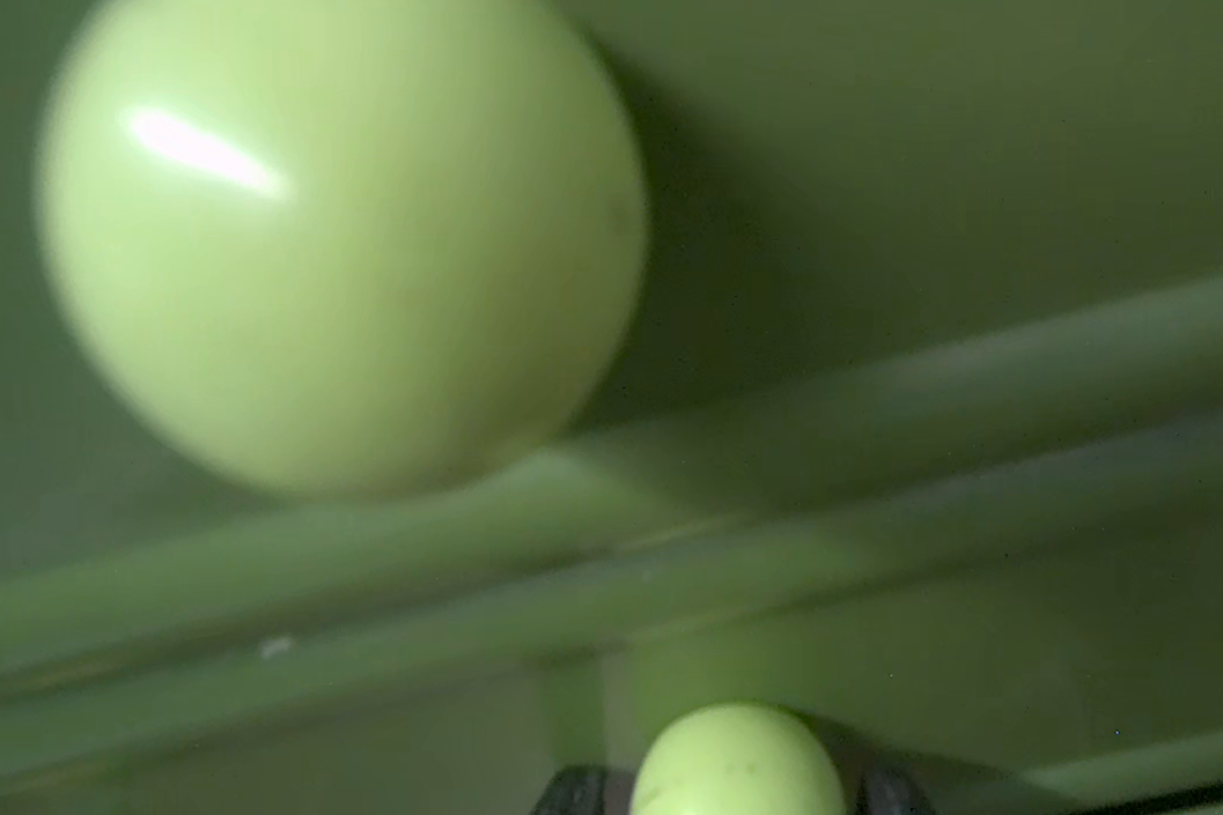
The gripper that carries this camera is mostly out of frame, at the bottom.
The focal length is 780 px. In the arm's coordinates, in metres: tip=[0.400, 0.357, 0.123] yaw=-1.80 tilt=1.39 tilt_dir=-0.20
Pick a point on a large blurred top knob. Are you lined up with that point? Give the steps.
Large blurred top knob: at (343, 195)
Going straight down, the gripper lands at: (730, 808)
Error right in the image: about -0.003 m
Error up in the image: about -0.011 m (as if seen from straight overhead; perspective puts the point's pixel above the landing spot)
Image right, in the arm's axes = (cos(yaw), sin(yaw)) = (cos(-1.80), sin(-1.80)) = (-0.227, -0.974)
Image up, in the arm's axes = (-sin(yaw), cos(yaw)) = (0.974, -0.227)
Move = error right * image right + error up * image up = -0.003 * (-0.227, -0.974) + (-0.011) * (0.974, -0.227) = (-0.010, 0.005) m
Target = tip + move = (0.400, 0.357) + (-0.010, 0.005) = (0.390, 0.362) m
Length of the move = sqrt((-0.010)^2 + 0.005^2) = 0.011 m
Lined up (within 0.02 m)? 0.011 < 0.02, so yes
